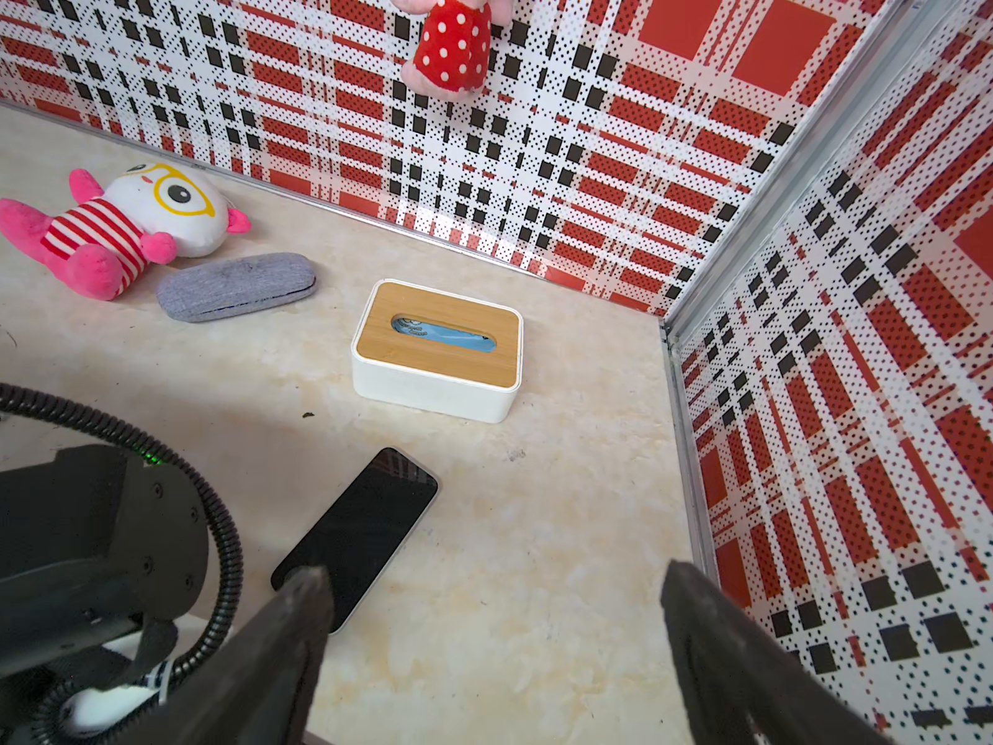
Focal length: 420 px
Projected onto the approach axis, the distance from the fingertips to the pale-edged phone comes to 20.2 cm.
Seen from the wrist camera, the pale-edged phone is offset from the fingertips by 11.7 cm to the left.
